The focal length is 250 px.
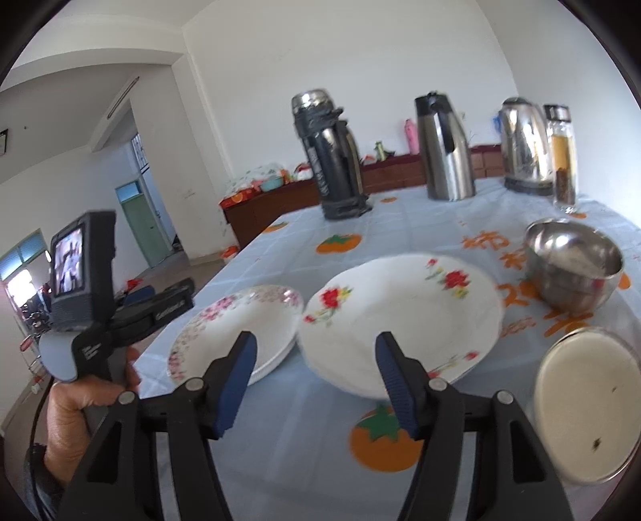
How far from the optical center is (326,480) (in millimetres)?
117

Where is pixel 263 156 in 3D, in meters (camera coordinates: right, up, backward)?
(-0.599, 1.396, -2.647)

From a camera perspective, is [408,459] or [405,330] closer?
[408,459]

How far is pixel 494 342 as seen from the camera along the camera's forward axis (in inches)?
4.87

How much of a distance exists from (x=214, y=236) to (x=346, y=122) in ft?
10.95

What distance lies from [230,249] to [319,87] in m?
2.25

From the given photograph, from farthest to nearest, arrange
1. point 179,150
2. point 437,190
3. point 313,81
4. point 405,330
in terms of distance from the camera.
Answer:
point 179,150 → point 313,81 → point 437,190 → point 405,330

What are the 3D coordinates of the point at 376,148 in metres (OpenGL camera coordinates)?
(0.595, 1.193, -2.053)

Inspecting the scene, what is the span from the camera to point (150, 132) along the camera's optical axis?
2.79m

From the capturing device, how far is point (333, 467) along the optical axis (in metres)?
0.12

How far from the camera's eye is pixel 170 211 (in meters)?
3.49

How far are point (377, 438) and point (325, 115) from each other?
57.4 cm

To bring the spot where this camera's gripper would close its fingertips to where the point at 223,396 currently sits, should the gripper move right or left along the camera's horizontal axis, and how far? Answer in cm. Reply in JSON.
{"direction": "left", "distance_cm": 3.1}

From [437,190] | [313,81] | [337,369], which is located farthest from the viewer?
[313,81]

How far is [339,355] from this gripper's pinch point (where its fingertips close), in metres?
0.07

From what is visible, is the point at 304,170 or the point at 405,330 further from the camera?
the point at 304,170

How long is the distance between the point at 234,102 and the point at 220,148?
2.073ft

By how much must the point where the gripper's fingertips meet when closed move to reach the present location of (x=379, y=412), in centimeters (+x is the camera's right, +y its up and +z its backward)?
(4.7, -6.3, -2.5)

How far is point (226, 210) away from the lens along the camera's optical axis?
2.63 m

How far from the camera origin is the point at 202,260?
371.8 cm

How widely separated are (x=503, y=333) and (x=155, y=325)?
28.3 centimetres

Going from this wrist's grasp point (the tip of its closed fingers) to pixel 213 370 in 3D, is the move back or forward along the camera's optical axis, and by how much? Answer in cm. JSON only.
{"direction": "back", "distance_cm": 4.7}

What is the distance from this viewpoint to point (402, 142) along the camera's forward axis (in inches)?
82.91

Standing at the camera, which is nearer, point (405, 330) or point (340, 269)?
point (405, 330)

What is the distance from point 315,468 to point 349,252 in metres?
0.33

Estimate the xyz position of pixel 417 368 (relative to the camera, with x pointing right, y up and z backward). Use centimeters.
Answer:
(3.8, -3.4, -7.9)

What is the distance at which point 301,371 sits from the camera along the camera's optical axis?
0.21 meters
